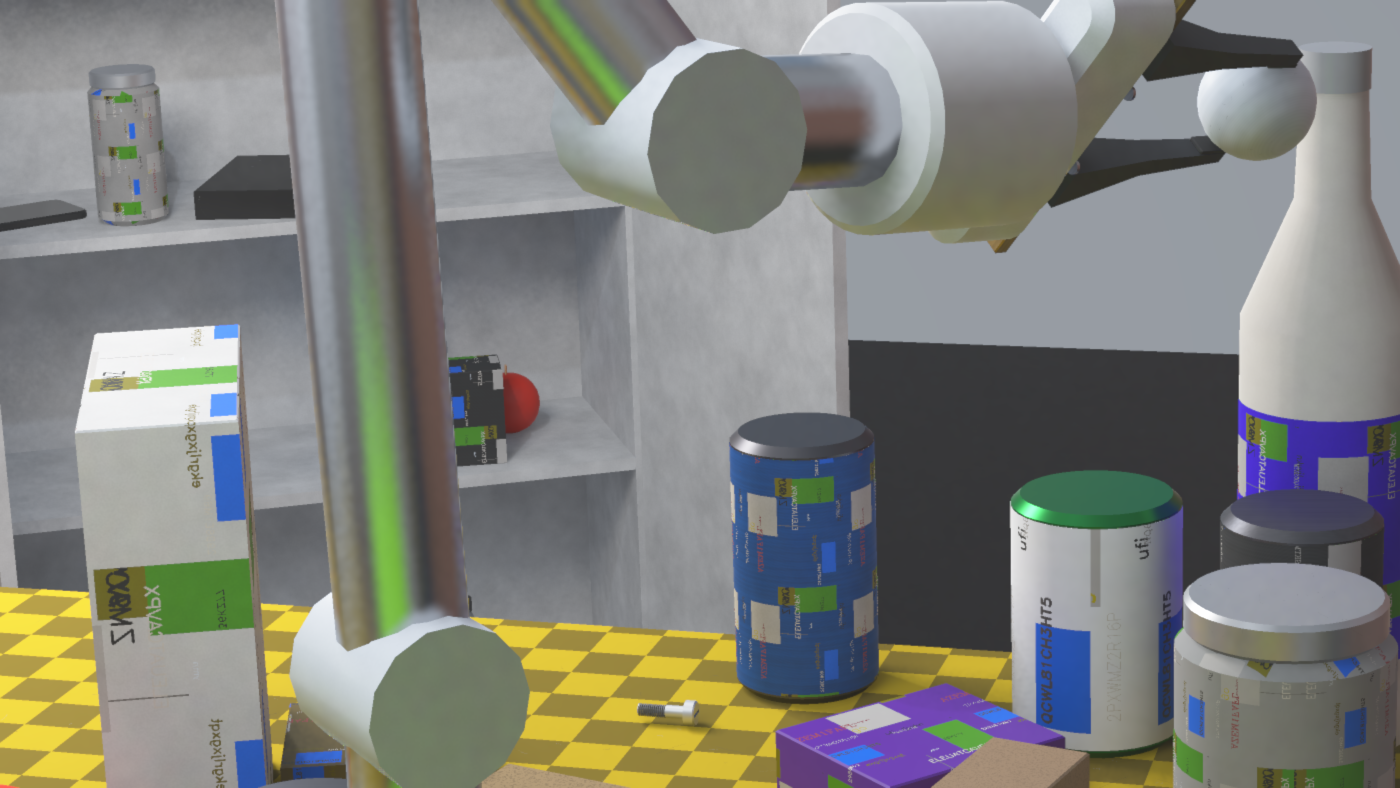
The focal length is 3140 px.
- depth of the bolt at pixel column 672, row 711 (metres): 1.41
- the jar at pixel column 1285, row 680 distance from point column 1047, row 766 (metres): 0.13
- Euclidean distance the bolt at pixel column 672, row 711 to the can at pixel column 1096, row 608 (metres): 0.20
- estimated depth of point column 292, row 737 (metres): 1.33
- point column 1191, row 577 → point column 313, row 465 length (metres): 1.70
